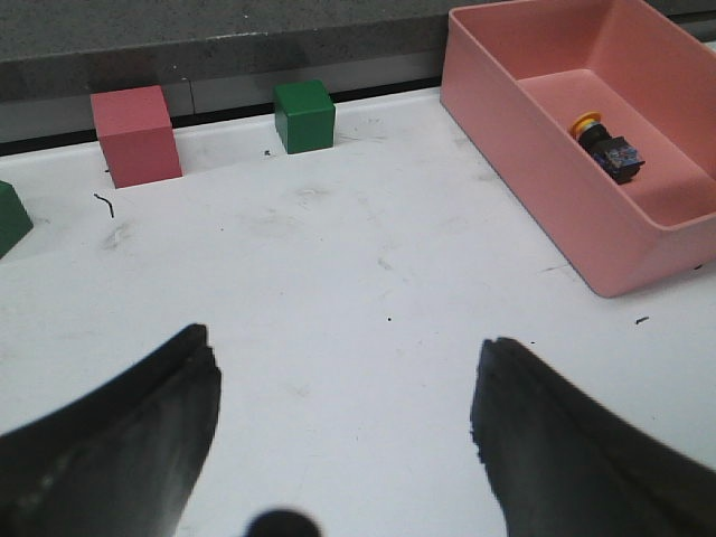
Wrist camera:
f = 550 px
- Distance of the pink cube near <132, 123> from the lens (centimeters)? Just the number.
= 46
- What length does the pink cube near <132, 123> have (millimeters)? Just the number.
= 83
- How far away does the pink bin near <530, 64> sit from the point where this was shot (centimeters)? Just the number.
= 65
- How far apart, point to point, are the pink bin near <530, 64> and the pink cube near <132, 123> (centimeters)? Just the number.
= 45
